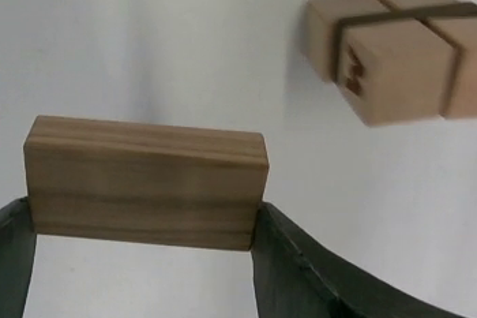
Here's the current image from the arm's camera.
If I'm looking through this camera, how far away is the light tan wood block at (147, 178) (mm)? Tell me briefly.
Roughly 131 mm from the viewpoint.

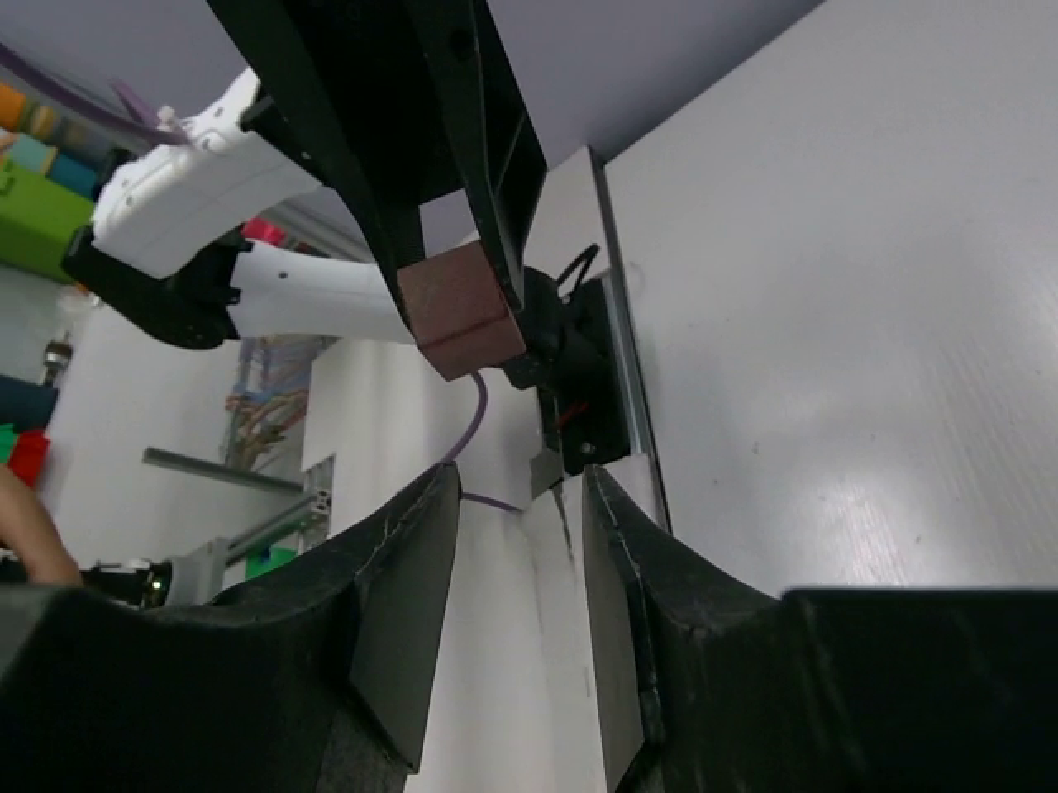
If I'm looking through this camera, how far away is the held block at (462, 313) (mm)? Tell me briefly.
Roughly 200 mm from the viewpoint.

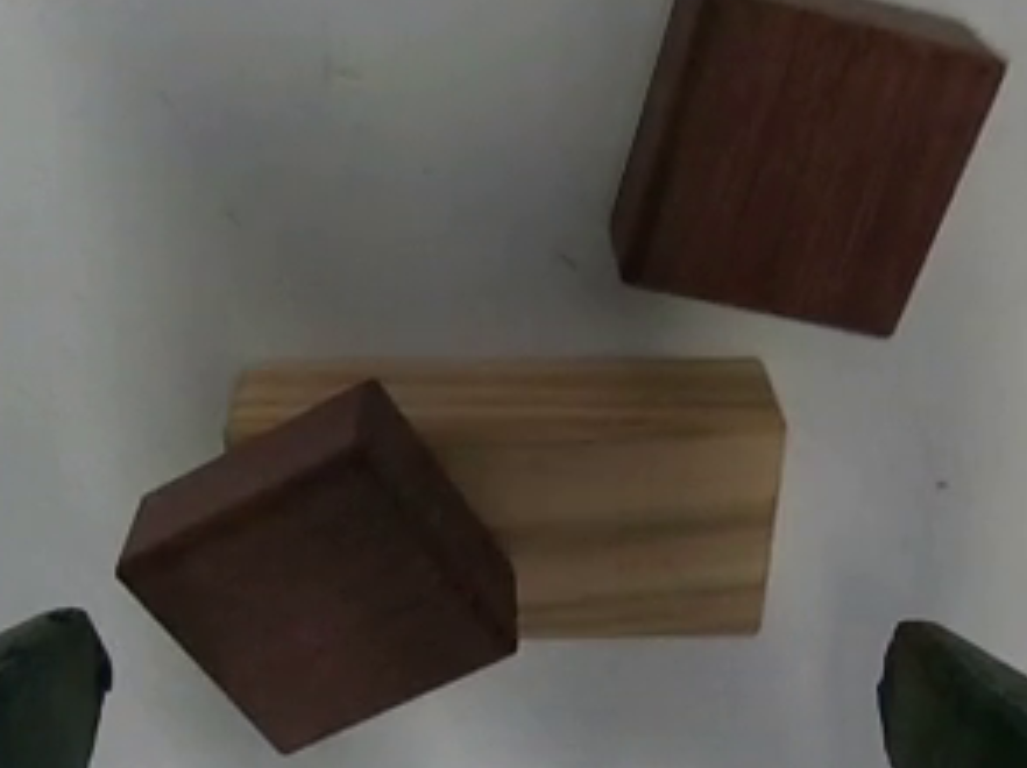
If I'm looking through this camera, how far away is the tan block at (595, 486) (mm)? Tell me briefly.
Roughly 147 mm from the viewpoint.

